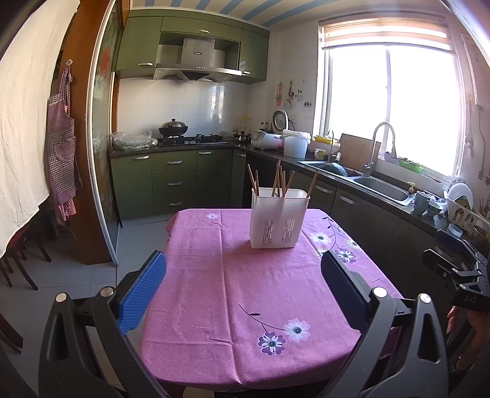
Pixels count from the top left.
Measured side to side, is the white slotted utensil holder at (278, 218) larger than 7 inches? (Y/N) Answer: N
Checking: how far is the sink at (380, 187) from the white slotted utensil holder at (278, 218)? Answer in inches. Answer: 40.5 inches
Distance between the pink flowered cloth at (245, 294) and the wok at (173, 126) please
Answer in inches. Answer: 69.9 inches
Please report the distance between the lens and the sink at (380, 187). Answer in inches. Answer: 40.8 inches
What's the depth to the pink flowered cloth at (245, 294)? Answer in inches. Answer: 14.0 inches
